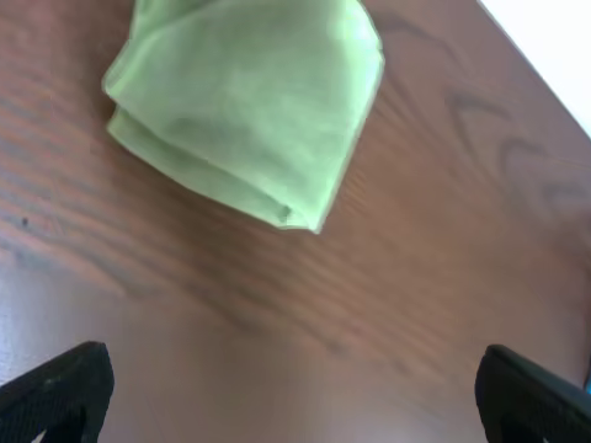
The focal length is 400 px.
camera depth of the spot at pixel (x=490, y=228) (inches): 16.6
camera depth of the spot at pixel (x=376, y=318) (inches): 13.6
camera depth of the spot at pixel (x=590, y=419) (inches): 2.4
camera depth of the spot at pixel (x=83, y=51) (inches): 8.3
